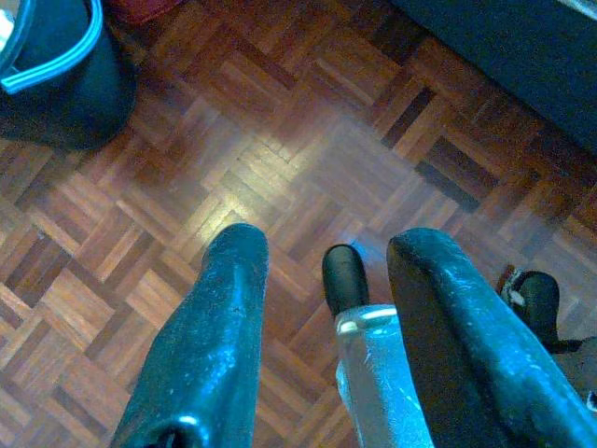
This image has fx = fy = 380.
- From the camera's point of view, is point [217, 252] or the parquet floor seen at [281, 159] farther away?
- The parquet floor seen at [281, 159]
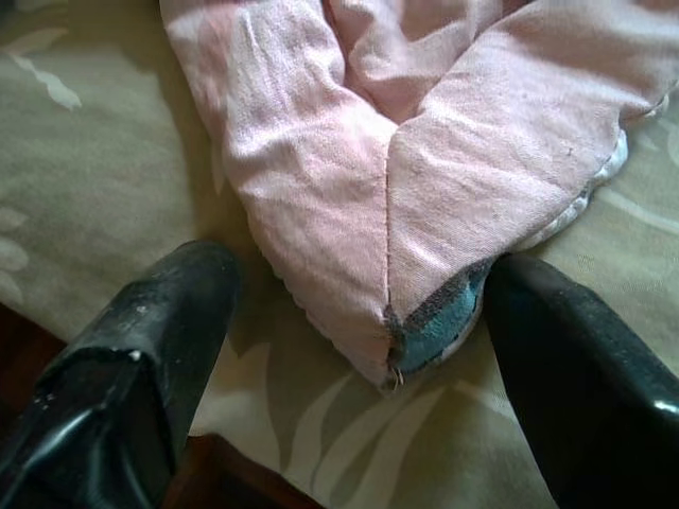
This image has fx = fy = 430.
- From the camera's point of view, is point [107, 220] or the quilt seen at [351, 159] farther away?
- Point [107, 220]
